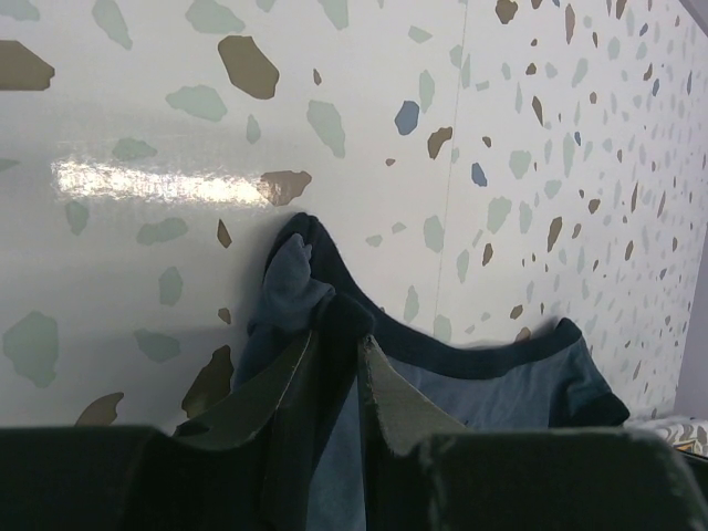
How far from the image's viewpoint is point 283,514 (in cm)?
7.1

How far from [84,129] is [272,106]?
0.055 metres

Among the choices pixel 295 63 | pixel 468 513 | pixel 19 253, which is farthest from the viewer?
pixel 295 63

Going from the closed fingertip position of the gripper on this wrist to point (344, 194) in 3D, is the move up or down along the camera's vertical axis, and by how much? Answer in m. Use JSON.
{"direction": "up", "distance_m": 0.053}

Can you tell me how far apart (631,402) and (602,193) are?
0.250 m

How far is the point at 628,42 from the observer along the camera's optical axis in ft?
1.001

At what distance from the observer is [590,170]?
29.7 centimetres

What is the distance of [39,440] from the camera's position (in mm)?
33

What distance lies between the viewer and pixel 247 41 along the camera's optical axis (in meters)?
0.132

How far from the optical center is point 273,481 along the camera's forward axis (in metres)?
0.063

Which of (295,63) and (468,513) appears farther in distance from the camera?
(295,63)

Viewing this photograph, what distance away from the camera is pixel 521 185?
0.243 meters

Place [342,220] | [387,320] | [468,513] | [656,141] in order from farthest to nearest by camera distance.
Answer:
1. [656,141]
2. [387,320]
3. [342,220]
4. [468,513]

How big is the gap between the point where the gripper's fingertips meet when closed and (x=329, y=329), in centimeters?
0.6

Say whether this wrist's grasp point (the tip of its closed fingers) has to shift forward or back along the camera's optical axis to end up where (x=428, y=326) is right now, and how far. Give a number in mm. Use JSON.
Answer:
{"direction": "forward", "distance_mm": 61}

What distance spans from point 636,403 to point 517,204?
1.120 ft

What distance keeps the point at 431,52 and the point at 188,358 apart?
0.507 ft

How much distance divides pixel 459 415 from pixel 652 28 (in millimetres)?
328

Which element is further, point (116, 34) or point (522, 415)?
point (522, 415)

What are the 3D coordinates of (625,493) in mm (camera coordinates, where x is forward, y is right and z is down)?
(31, 19, 16)

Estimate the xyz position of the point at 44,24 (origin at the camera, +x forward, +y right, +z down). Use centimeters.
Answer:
(10.1, -7.5, -5.8)

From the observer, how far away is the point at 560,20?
243 millimetres

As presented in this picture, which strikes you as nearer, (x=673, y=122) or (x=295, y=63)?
(x=295, y=63)

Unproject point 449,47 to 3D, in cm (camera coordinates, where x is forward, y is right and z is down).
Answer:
(18.9, 3.9, -9.8)

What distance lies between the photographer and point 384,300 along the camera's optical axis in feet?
0.613

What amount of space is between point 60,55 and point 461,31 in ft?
0.518

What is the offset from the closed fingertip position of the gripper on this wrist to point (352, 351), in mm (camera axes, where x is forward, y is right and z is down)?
(0, 5, 4)
